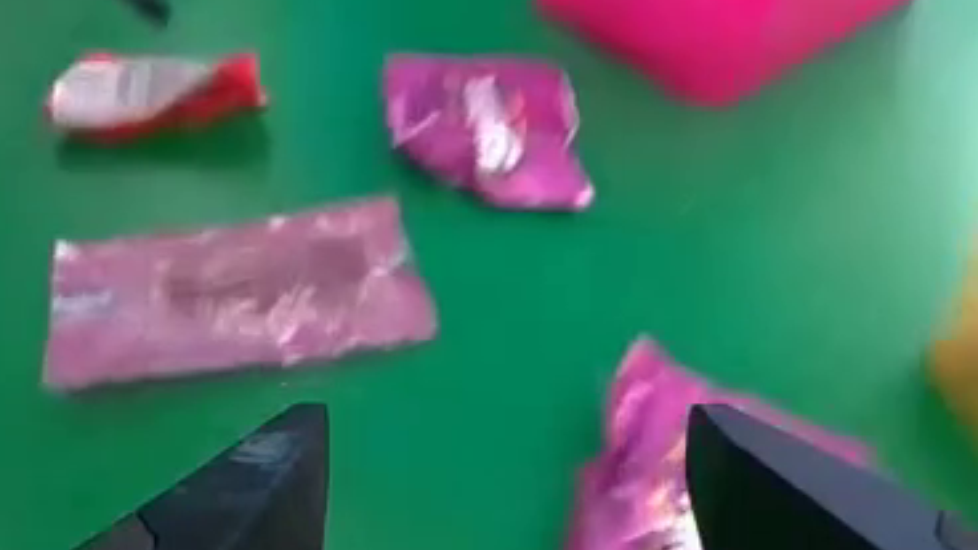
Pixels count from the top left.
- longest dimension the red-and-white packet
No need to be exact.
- It comes to about 0.08 metres.
